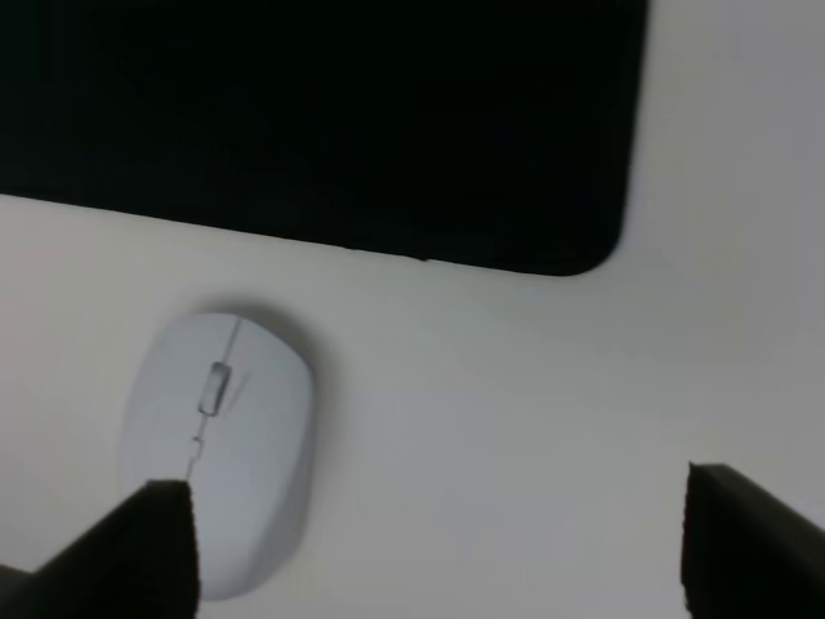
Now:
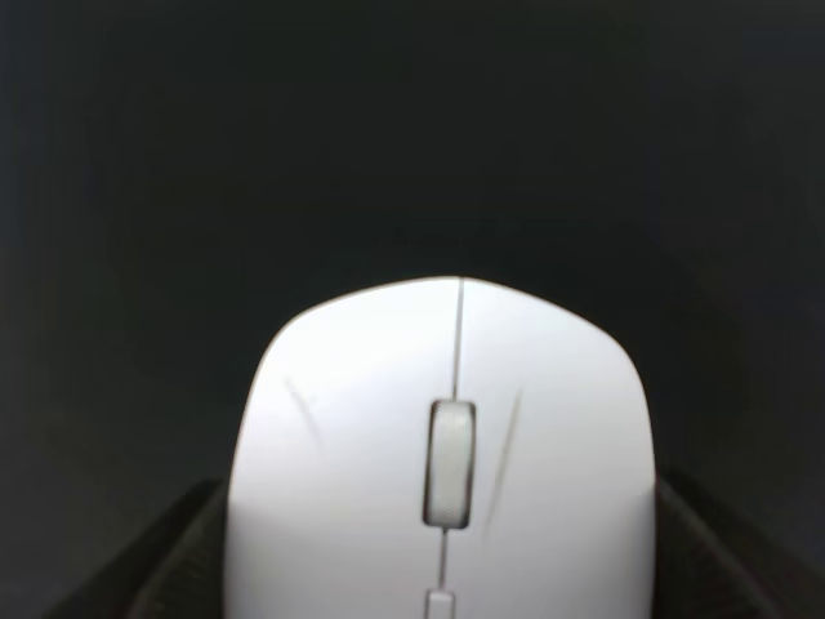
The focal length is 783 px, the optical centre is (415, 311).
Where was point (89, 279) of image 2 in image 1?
out of view
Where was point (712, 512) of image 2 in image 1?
on the gripper
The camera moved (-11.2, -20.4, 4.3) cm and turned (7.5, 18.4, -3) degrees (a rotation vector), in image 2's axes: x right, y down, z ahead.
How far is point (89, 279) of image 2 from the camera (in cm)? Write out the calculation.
Same point in image 1: out of view, so can't triangulate
Depth by eye ≈ 16.4 cm
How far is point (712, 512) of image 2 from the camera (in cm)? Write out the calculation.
Same point in image 1: it moves with the camera, so can't triangulate
Depth by eye ≈ 10.5 cm
